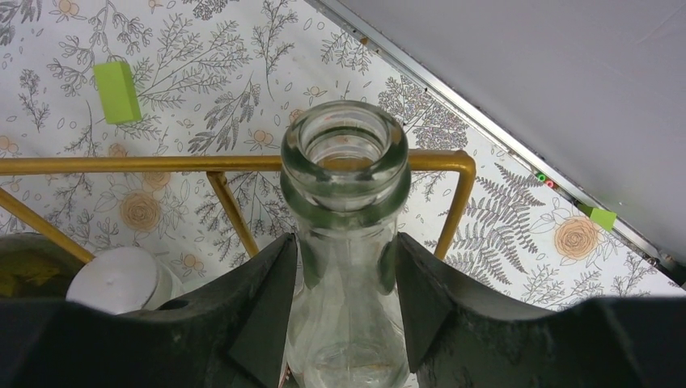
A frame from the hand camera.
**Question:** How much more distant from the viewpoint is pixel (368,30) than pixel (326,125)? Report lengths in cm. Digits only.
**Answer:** 23.6

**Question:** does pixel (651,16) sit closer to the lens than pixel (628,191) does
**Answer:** yep

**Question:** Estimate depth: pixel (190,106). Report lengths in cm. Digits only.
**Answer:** 31.4

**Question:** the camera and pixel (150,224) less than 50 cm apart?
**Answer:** yep

